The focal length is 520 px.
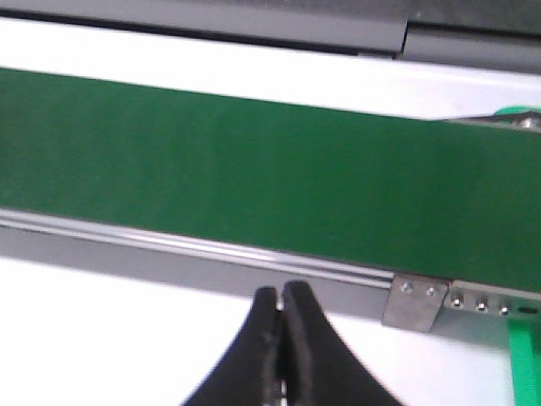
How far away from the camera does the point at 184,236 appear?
35.0 centimetres

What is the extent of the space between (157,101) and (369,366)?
0.265 meters

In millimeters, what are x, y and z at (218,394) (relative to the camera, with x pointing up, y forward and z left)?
(-27, 74, 7)

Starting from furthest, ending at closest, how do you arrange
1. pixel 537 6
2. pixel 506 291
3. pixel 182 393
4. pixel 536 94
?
pixel 536 94, pixel 537 6, pixel 182 393, pixel 506 291

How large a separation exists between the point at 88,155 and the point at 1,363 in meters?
0.156

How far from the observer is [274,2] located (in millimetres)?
552

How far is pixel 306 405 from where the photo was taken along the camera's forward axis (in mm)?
72

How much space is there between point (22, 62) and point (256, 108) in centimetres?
31.9

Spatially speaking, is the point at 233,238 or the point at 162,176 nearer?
the point at 233,238

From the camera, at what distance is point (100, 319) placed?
0.390 meters

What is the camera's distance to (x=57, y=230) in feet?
1.220

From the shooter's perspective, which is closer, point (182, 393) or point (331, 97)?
point (182, 393)

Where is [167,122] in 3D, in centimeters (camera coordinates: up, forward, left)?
(6.5, 41.8, 8.3)

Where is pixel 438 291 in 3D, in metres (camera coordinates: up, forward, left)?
(-0.056, 0.332, -0.107)

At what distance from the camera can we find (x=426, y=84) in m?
0.556

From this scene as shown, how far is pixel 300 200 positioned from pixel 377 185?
0.058m

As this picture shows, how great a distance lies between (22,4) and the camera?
633mm

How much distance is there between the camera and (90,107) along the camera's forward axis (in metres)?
0.430

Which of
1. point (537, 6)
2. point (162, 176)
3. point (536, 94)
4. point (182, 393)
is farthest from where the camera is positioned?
point (536, 94)

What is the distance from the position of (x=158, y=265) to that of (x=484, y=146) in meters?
0.272

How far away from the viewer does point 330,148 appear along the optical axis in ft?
1.307

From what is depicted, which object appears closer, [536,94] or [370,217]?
[370,217]

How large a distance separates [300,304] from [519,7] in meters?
0.508
